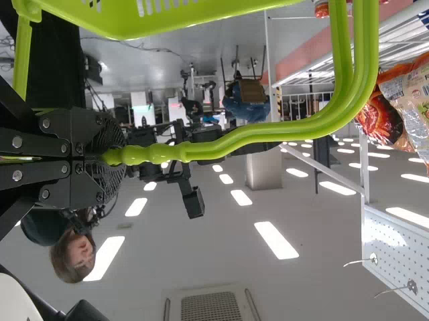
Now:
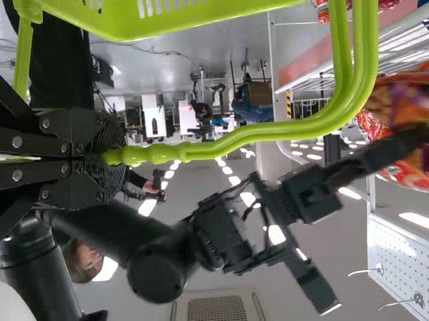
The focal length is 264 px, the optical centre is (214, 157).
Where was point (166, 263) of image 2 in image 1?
moved
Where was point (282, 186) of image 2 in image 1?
moved
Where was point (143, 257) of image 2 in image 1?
moved
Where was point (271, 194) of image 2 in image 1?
moved
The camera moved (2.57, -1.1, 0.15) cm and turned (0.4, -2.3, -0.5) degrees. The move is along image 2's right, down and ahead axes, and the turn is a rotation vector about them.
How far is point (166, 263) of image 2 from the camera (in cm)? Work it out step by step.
In image 1: it moved, so can't triangulate
Depth by eye ~ 28.8 cm
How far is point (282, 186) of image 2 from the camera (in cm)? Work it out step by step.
In image 1: it moved, so can't triangulate
Depth by eye ~ 28.9 cm
